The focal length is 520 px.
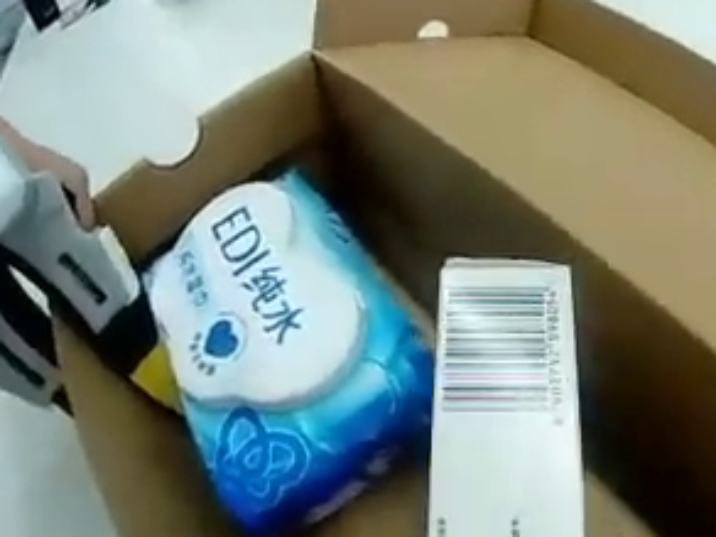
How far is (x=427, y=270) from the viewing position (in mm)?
229

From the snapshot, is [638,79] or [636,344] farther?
[638,79]

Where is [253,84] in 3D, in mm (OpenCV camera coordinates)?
(-51, -83, 223)

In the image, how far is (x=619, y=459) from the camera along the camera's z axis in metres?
0.168

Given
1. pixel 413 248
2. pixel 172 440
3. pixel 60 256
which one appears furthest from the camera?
pixel 413 248

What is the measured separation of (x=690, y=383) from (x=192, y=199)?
0.213 m

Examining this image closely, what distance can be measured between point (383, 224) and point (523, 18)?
161mm

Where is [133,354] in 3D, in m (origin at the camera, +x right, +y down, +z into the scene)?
(-0.096, 0.032, 0.200)

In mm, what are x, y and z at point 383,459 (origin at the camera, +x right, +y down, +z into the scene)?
(7, 67, 175)

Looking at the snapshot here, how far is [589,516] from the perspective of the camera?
16.4 centimetres

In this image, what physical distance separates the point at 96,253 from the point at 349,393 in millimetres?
112

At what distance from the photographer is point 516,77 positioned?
0.227 m

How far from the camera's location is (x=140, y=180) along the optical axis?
21.5 centimetres

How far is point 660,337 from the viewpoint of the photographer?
0.121m

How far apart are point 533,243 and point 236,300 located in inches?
4.23

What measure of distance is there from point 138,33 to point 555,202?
2.048 ft

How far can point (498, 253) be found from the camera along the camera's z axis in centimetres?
17.4

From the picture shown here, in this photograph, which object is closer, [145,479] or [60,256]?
[145,479]

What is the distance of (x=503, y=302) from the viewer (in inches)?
3.97

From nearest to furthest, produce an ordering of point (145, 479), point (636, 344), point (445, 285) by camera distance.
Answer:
point (445, 285)
point (636, 344)
point (145, 479)

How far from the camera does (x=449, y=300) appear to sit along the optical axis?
103mm

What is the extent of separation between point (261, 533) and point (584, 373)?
127 mm

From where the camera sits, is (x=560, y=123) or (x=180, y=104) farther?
(x=180, y=104)
